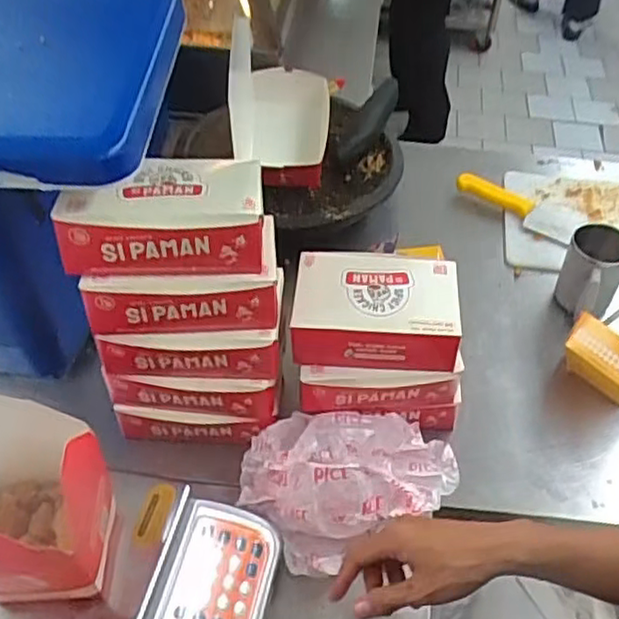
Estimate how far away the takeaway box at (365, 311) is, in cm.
72.2
